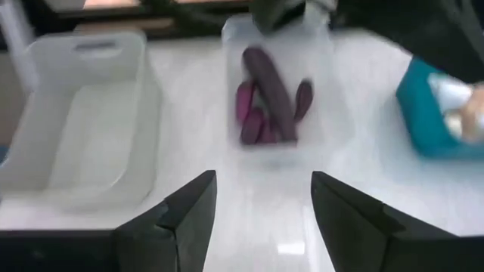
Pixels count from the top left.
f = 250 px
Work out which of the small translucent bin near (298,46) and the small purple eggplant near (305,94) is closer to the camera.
The small purple eggplant, it seems.

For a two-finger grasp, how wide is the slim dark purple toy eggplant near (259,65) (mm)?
29 millimetres

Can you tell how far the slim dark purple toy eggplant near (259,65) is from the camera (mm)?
The camera is 298 millimetres from the slim dark purple toy eggplant near (259,65).

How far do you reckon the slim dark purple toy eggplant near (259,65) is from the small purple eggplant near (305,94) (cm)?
That's roughly 6.7 centimetres.

